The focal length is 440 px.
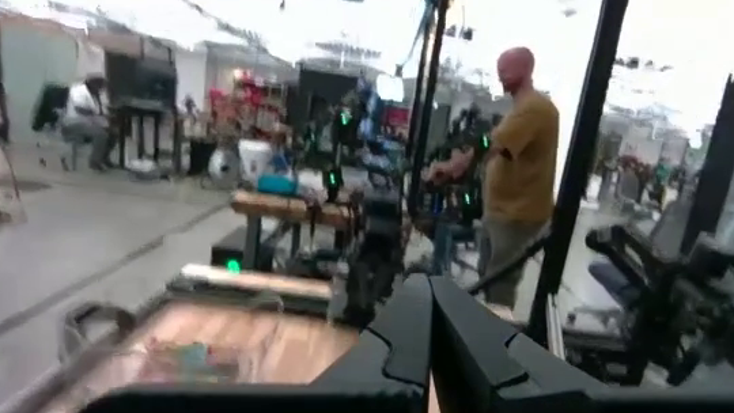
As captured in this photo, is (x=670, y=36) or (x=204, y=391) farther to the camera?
(x=670, y=36)

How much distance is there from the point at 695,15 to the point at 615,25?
4.10 meters

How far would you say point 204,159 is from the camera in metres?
5.18

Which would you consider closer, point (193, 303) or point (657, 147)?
point (193, 303)

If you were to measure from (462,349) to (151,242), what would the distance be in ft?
12.68

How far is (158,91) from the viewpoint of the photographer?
16.608 ft

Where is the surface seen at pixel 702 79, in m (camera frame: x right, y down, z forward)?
(3.074, -1.169, 3.852)

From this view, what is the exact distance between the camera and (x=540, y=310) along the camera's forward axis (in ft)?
2.79

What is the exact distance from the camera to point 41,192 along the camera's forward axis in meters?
4.41

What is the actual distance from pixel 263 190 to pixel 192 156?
132.29 inches

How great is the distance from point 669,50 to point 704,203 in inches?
90.39

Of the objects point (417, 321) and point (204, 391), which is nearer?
point (204, 391)

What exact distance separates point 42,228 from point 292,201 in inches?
101.24

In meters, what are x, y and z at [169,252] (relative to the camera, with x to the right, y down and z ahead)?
(-1.475, 0.344, 3.368)

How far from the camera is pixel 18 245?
3172mm

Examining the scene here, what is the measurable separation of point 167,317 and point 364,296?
380 mm

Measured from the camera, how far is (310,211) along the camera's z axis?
2.02 meters

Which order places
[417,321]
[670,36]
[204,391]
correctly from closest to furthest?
1. [204,391]
2. [417,321]
3. [670,36]

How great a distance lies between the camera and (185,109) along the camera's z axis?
5081mm

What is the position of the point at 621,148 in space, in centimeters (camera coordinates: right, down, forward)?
(249.3, -56.6, 415.2)

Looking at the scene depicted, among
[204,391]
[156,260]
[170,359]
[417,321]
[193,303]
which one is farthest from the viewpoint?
[156,260]

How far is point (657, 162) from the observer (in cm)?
410.9

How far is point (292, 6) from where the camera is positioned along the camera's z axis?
4.66 metres
